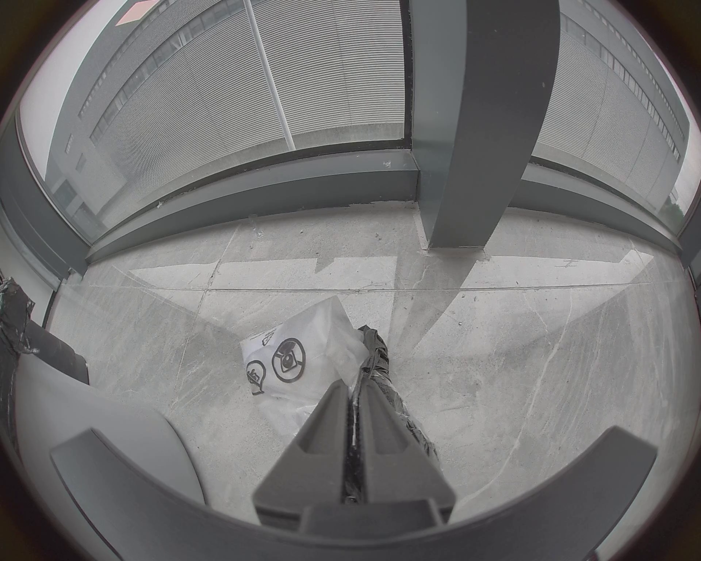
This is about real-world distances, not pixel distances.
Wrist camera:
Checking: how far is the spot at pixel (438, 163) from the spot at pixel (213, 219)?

331 millimetres

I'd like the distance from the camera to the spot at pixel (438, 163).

133 millimetres

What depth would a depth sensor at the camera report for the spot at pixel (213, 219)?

267 millimetres

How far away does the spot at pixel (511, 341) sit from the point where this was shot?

129 millimetres

